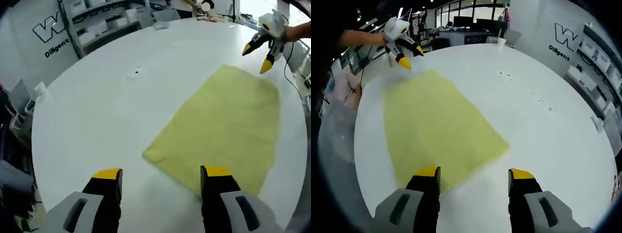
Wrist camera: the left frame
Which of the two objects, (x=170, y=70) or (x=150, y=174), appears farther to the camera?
(x=170, y=70)

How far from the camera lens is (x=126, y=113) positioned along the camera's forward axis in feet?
0.855

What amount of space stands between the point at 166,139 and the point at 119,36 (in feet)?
8.929

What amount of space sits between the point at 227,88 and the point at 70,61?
2.495 m

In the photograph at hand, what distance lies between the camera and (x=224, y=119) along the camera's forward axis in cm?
20.7

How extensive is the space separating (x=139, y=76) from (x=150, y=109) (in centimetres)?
14.2

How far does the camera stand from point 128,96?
295mm

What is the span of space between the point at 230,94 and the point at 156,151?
21.7 cm

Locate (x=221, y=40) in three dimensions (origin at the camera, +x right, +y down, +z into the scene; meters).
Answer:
(0.368, -0.425, 0.487)

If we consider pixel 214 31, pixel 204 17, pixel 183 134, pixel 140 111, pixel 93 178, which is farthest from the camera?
pixel 204 17

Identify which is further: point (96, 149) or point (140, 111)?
point (140, 111)

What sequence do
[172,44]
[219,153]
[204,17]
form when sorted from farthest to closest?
1. [204,17]
2. [172,44]
3. [219,153]

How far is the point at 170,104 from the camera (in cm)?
25.6

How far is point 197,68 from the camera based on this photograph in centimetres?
32.7

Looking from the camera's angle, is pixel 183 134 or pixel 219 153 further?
pixel 183 134

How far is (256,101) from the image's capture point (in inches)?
8.58

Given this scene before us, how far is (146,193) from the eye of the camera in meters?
0.157

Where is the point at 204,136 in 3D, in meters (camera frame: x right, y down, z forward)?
(0.086, 0.036, 0.195)

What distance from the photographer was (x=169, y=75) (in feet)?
1.057

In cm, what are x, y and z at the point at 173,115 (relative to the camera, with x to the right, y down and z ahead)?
(3.6, -0.1, 23.3)

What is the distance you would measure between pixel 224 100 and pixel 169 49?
340mm

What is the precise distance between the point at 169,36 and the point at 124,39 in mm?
331

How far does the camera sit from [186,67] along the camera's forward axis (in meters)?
0.337
